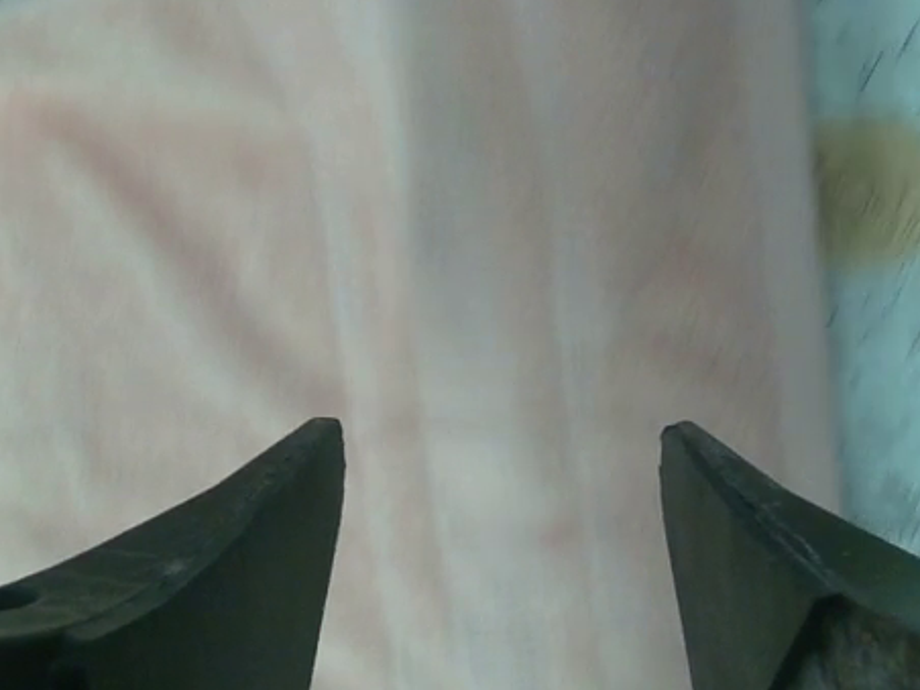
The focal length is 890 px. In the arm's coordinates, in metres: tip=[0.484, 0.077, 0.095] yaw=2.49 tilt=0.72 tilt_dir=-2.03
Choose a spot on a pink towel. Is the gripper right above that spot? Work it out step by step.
Pink towel: at (361, 167)
Going straight down, the gripper lands at: (560, 334)
Error right in the image ~ -0.055 m
Error up in the image ~ 0.045 m
Image right, in the arm's axes = (cos(yaw), sin(yaw)) = (cos(2.49), sin(2.49)) = (-0.795, 0.606)
Image up, in the arm's axes = (-sin(yaw), cos(yaw)) = (-0.606, -0.795)
Move = error right * image right + error up * image up = -0.055 * (-0.795, 0.606) + 0.045 * (-0.606, -0.795) = (0.016, -0.069) m
New position = tip + move = (0.484, 0.077) + (0.016, -0.069) = (0.500, 0.008) m
Length of the move = sqrt(0.016**2 + (-0.069)**2) = 0.071 m
Lined up (within 0.02 m)? 0.071 >= 0.02, so no
